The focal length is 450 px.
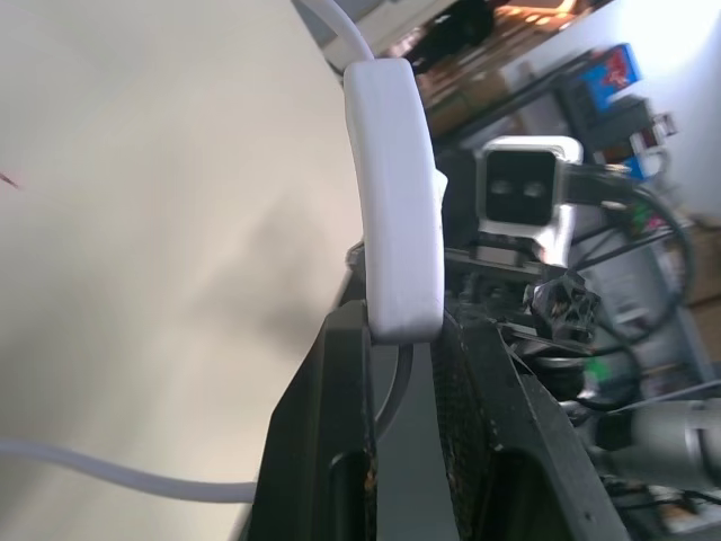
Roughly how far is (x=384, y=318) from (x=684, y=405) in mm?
372

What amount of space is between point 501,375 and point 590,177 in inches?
6.92

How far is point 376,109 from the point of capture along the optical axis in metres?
0.085

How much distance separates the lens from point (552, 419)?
63mm

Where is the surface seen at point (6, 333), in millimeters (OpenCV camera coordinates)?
(-122, 21, 150)

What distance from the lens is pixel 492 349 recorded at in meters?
0.074

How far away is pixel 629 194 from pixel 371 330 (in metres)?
0.174

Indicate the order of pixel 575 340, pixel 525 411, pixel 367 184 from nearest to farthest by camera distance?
pixel 525 411, pixel 367 184, pixel 575 340

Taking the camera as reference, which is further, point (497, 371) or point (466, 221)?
point (466, 221)

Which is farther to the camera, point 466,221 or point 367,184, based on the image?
point 466,221

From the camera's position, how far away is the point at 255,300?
276 mm

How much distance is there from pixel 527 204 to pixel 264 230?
17.6 cm

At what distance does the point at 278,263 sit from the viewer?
312 mm

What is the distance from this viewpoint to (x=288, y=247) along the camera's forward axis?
0.331m

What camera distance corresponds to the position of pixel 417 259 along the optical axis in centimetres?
8.2

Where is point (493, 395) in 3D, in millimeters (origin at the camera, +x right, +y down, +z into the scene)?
(19, 18, 64)

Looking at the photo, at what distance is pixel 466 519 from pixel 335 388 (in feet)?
0.091

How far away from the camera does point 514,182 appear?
0.225m

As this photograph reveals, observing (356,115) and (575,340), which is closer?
(356,115)

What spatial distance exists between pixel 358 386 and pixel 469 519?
25 millimetres

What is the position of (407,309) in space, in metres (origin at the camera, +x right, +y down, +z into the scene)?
(0.009, 0.007, 0.081)

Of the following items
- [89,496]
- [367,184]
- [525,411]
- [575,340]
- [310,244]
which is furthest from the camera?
[310,244]

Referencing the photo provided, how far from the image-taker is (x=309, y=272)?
1.116 ft
